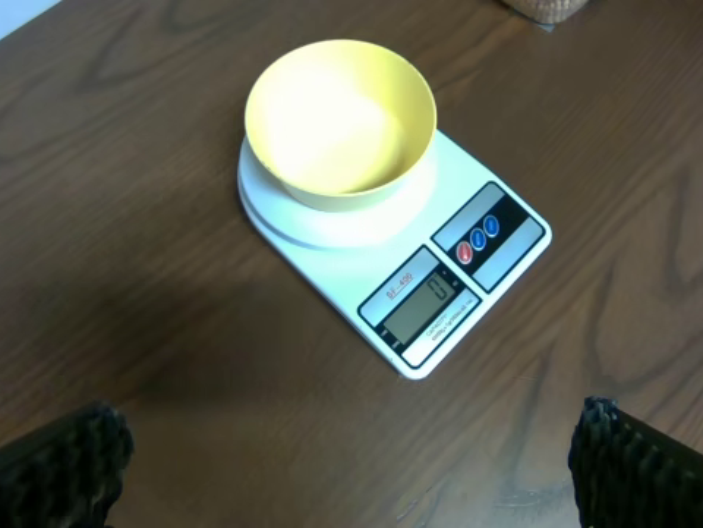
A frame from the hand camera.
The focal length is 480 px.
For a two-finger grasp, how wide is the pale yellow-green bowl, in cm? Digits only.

11.3

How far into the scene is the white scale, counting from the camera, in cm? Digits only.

32.3

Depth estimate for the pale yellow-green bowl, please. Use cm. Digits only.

33.3

